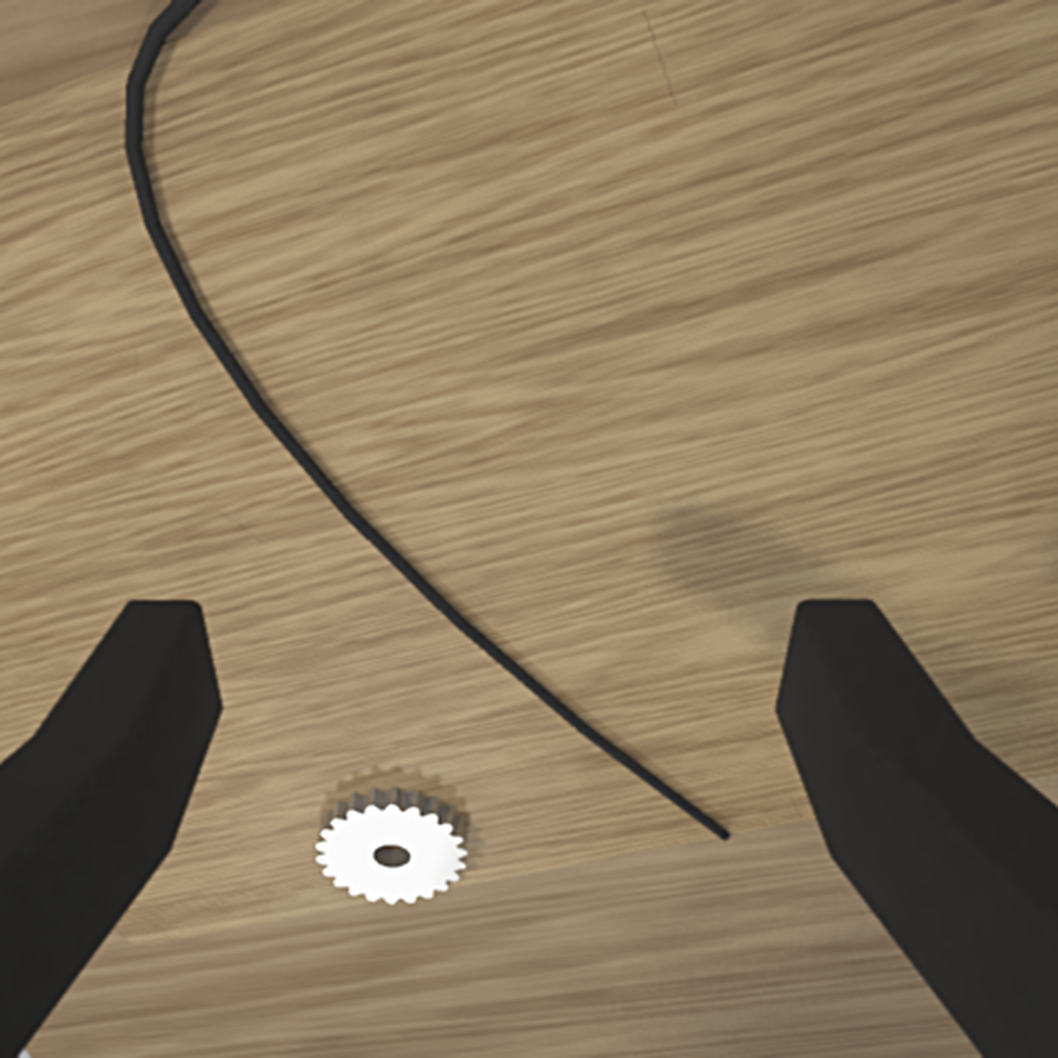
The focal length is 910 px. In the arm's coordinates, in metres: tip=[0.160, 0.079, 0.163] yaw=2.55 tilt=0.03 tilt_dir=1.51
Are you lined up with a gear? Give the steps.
Gear: at (400, 825)
Going straight down, the gripper lands at: (488, 356)
Offset right in the image: about -0.027 m
Offset up in the image: about -0.141 m
Image right, in the arm's axes = (cos(yaw), sin(yaw)) = (cos(2.55), sin(2.55)) = (-0.830, 0.558)
Image up, in the arm's axes = (-sin(yaw), cos(yaw)) = (-0.558, -0.830)
Move = offset right * image right + offset up * image up = -0.027 * (-0.830, 0.558) + (-0.141) * (-0.558, -0.830) = (0.101, 0.102) m
New position = tip + move = (0.160, 0.079) + (0.101, 0.102) = (0.261, 0.181) m
Distance to move = sqrt(0.101^2 + 0.102^2) = 0.144 m
Lined up (within 0.02 m)? 0.144 >= 0.02, so no
